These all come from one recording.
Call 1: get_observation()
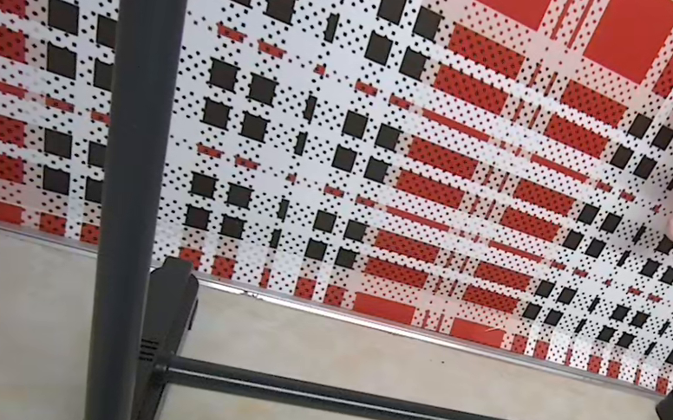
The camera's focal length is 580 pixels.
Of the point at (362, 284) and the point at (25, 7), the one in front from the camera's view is the point at (25, 7).
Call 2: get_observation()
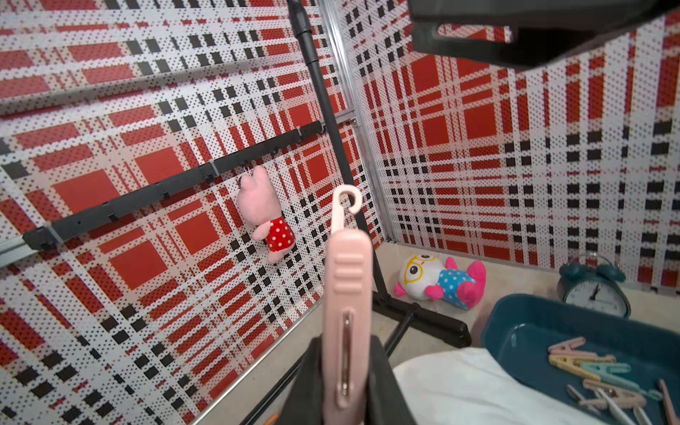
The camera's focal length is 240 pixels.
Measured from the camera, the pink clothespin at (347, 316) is 2.6 inches away.
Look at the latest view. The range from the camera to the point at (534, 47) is 5.6 inches.
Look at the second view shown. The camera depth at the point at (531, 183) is 22.5 inches.
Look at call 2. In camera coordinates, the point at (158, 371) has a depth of 20.8 inches.
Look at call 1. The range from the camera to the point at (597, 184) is 22.8 inches.
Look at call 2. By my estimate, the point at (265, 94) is 24.6 inches from the camera.
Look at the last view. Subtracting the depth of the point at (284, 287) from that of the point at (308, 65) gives -11.4 inches.
